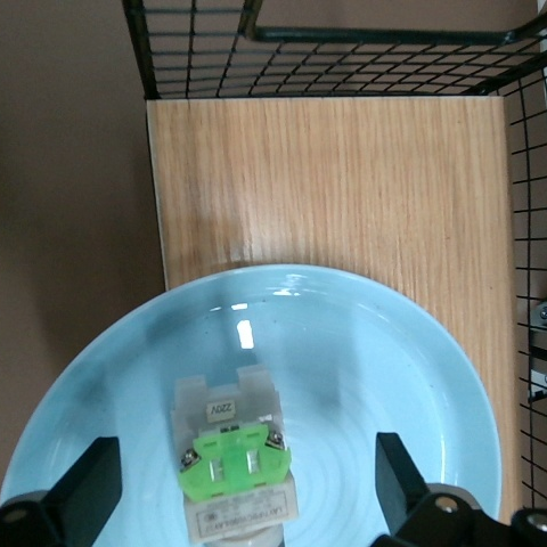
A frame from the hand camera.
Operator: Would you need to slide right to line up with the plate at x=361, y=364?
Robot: yes
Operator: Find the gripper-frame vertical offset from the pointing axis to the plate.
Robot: 28 millimetres up
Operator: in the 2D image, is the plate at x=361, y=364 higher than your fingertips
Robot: yes
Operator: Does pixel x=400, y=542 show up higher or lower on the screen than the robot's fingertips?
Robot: lower
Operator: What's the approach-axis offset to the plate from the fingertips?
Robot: 12 millimetres
